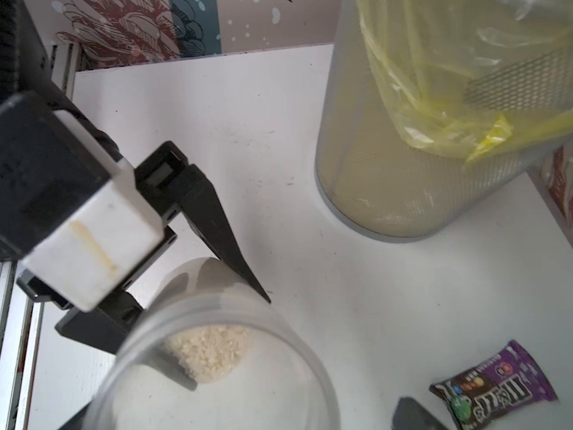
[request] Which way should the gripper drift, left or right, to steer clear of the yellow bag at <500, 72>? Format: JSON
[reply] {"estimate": "left"}
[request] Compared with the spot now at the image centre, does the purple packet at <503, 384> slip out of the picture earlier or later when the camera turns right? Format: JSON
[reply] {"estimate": "later"}
